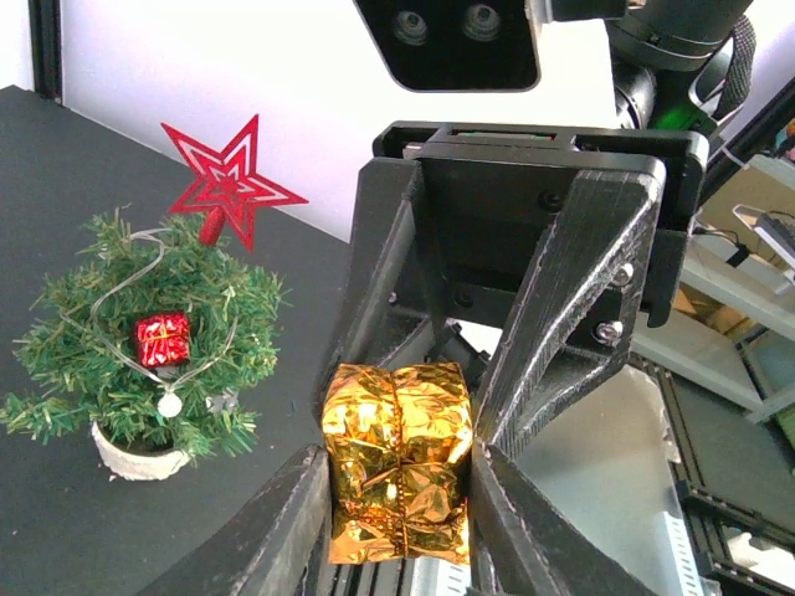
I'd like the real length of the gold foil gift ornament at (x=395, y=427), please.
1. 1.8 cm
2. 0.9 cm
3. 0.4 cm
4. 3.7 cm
4
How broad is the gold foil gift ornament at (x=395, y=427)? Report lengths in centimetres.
2.5 cm
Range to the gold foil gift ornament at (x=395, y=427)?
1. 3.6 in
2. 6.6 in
1
